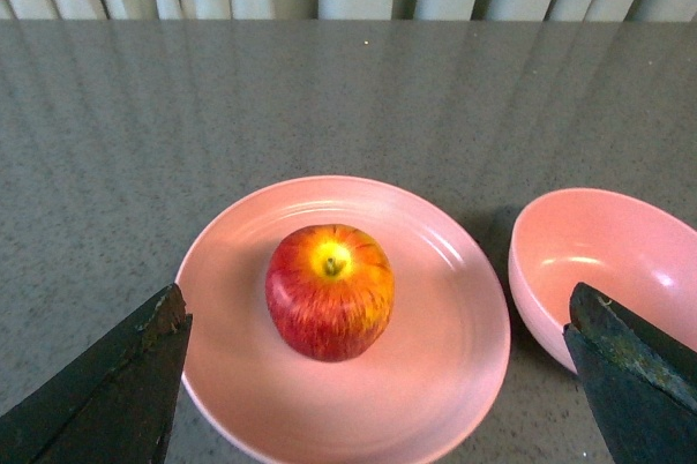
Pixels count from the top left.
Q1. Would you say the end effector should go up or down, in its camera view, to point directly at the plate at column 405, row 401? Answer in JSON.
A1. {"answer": "down"}

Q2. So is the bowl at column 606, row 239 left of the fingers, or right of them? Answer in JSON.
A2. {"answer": "right"}

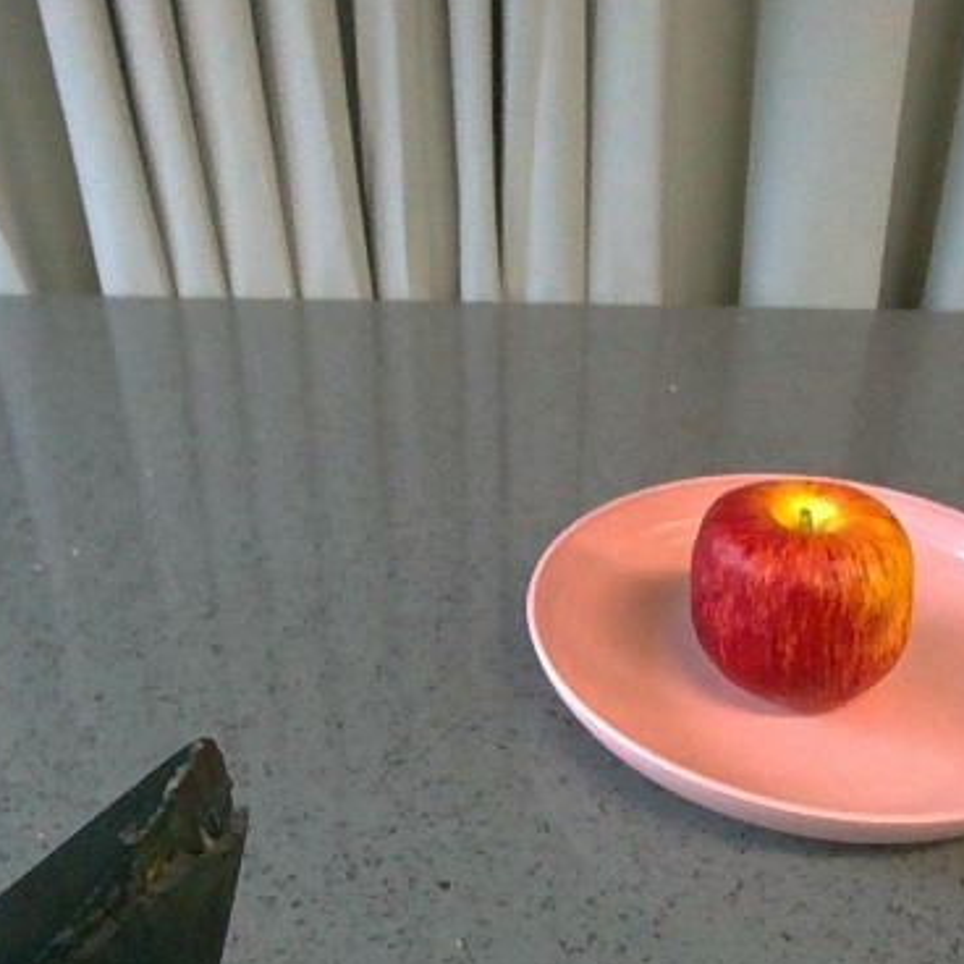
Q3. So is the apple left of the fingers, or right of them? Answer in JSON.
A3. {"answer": "right"}

